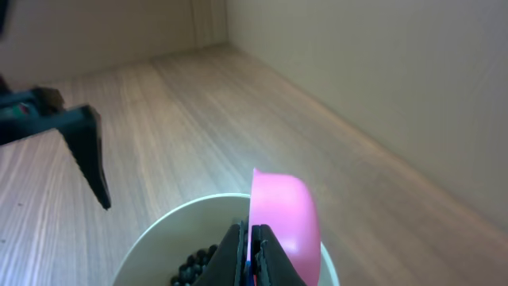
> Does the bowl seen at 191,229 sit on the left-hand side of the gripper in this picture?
Yes
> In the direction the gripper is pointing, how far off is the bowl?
12.5 cm
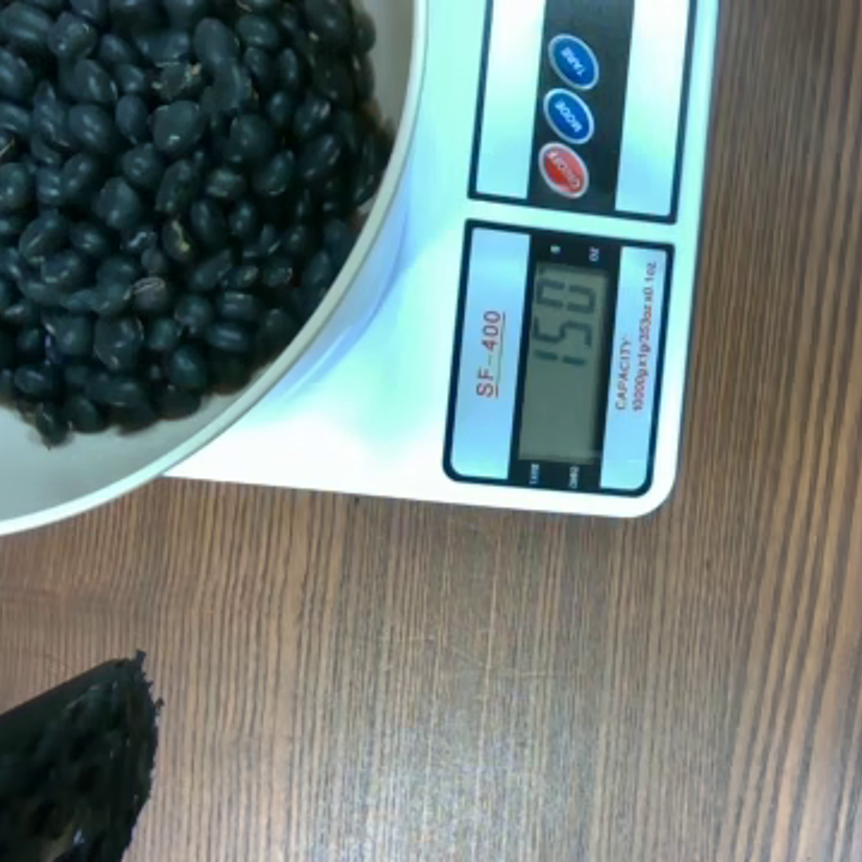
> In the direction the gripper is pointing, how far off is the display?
11.7 cm
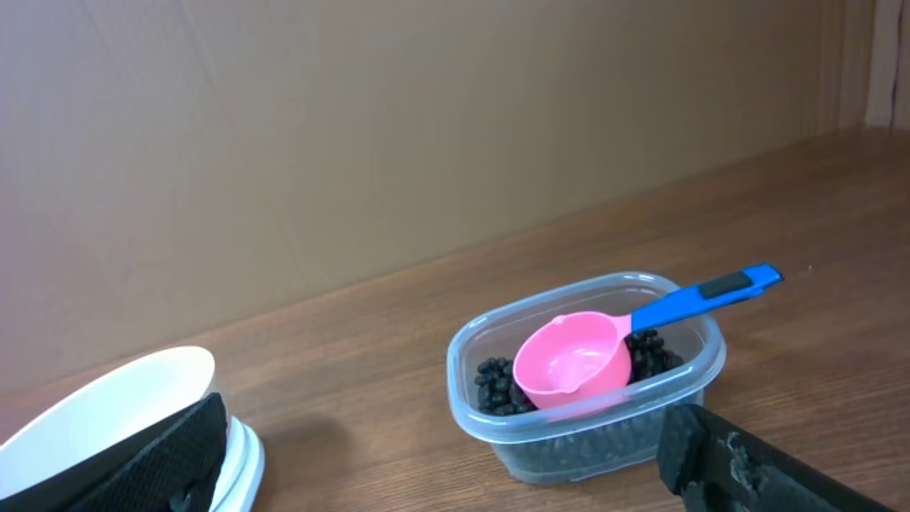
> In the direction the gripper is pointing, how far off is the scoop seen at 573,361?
17.9 cm
